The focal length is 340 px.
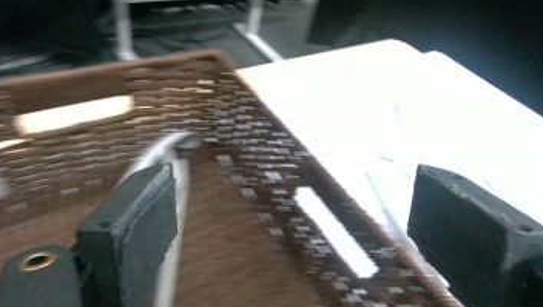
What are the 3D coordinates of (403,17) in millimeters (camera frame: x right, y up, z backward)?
(616, 635, -1594)

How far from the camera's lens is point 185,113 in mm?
339

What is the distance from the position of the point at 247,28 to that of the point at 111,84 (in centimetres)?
192.8

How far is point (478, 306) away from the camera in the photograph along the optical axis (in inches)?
2.93

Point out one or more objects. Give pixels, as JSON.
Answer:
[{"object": "hanger", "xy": [168, 144]}]

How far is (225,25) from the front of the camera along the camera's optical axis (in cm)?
213.3

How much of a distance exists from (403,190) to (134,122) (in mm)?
317

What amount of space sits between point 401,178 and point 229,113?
243mm

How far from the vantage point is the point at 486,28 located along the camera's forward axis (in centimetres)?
107.3

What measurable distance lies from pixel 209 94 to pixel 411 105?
1.209 feet

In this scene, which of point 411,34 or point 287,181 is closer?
point 287,181

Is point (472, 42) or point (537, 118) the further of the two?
point (472, 42)

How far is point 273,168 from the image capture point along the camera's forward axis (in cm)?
28.5

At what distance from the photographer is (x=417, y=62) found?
0.682 metres

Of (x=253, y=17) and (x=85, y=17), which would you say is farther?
(x=253, y=17)

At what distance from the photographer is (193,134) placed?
0.359 m

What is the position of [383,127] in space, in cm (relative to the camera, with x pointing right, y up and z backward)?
(16.5, 3.9, -50.1)

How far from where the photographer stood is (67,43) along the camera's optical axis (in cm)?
133.4
